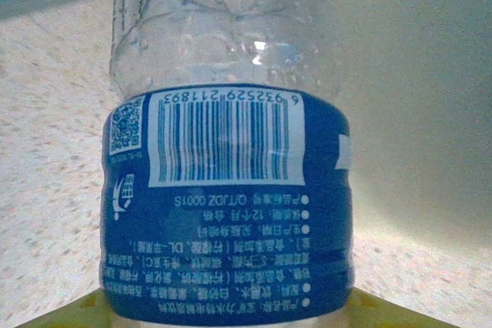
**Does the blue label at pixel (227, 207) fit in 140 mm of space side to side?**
Yes.

